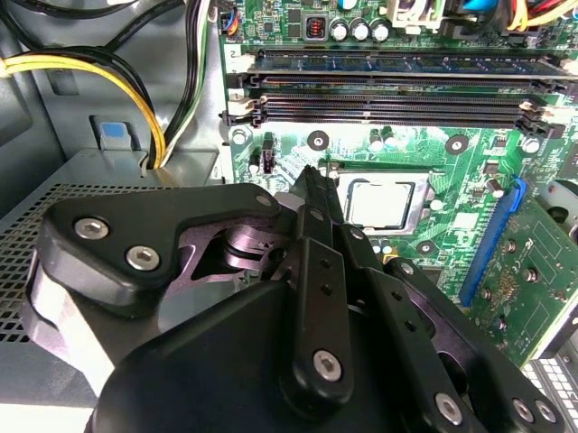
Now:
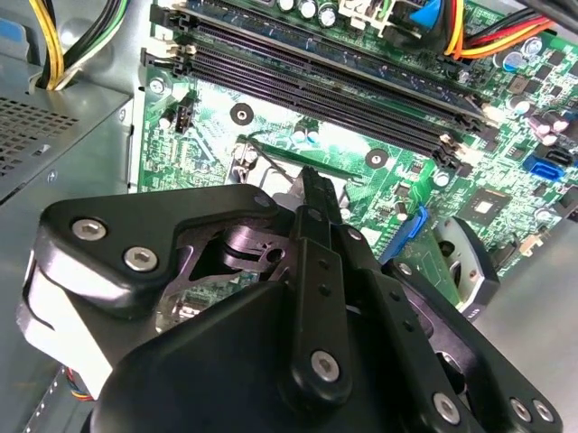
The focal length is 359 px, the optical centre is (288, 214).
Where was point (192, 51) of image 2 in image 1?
[264, 100]
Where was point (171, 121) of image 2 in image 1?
[258, 165]
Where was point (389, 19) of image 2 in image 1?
[443, 15]
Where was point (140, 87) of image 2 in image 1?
[224, 143]
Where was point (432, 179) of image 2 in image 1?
[520, 148]
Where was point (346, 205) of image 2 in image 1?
[433, 196]
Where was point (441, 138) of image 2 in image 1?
[521, 107]
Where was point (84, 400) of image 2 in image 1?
hidden
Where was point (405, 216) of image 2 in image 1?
[501, 192]
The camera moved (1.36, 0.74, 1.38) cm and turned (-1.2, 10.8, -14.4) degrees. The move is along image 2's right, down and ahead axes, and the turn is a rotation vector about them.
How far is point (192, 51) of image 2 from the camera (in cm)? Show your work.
Same point in image 1: (264, 100)
Lens distortion: small
Corrected for the turn = (264, 100) rotated by (1.2, -10.8, 14.4) degrees = (226, 78)
Disparity in x = 226 - 192 = 34 px
Pixels from centre = 226 - 288 = -62 px
Depth = (focal length × move right - pixels from centre × move ahead) / disparity = (359 × 1.36 - (-62) × 1.38) / 34 = (488.24 - (-85.56)) / 34 = 573.8 / 34 = 16.9 cm
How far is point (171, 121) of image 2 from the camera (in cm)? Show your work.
Same point in image 1: (258, 165)
Lens distortion: small
Corrected for the turn = (258, 165) rotated by (1.2, -10.8, 14.4) degrees = (203, 141)
Disparity in x = 203 - 171 = 32 px
Pixels from centre = 203 - 288 = -85 px
Depth = (focal length × move right - pixels from centre × move ahead) / disparity = (359 × 1.36 - (-85) × 1.38) / 32 = (488.24 - (-117.3)) / 32 = 605.54 / 32 = 18.9 cm
